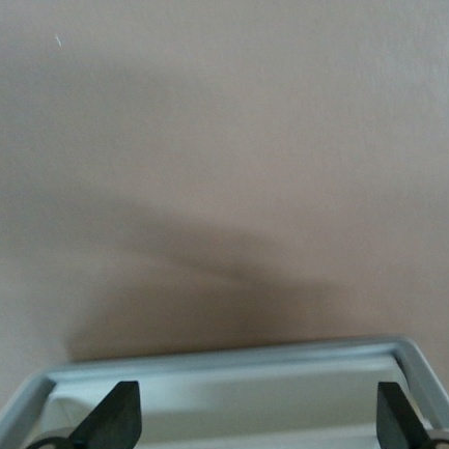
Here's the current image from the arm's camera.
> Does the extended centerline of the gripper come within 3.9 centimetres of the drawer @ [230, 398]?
No.
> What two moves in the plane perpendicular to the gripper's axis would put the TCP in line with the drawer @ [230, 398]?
Left by 2.9 centimetres and down by 5.6 centimetres.
